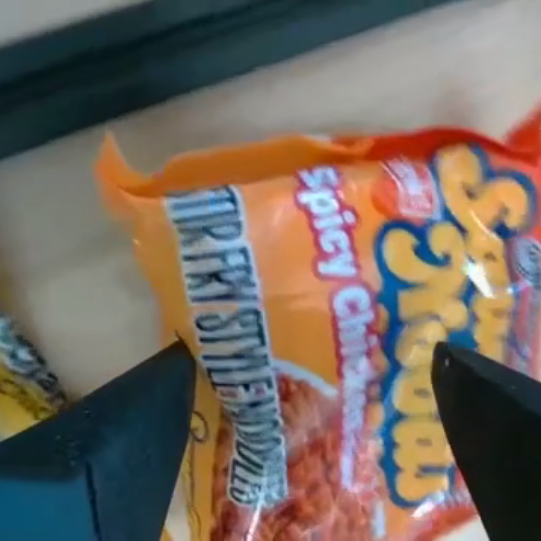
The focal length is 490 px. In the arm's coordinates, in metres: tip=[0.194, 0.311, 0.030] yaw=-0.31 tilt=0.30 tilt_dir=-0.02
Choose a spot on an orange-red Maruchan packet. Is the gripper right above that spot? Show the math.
Orange-red Maruchan packet: at (384, 299)
Spot straight below the gripper: (312, 359)
Gap right in the image ≈ 0.016 m
Gap up in the image ≈ 0.013 m
Image right, in the arm's axes = (cos(yaw), sin(yaw)) = (cos(-0.31), sin(-0.31)) = (0.952, -0.305)
Image up, in the arm's axes = (-sin(yaw), cos(yaw)) = (0.305, 0.952)
Move = gap right × image right + gap up × image up = 0.016 × (0.952, -0.305) + 0.013 × (0.305, 0.952) = (0.019, 0.007) m
Goal = tip + move = (0.194, 0.311) + (0.019, 0.007) = (0.213, 0.318) m
Distance to move = √(0.019² + 0.007²) = 0.02025 m
Lined up (within 0.02 m)? 0.02025 ≥ 0.02, so no
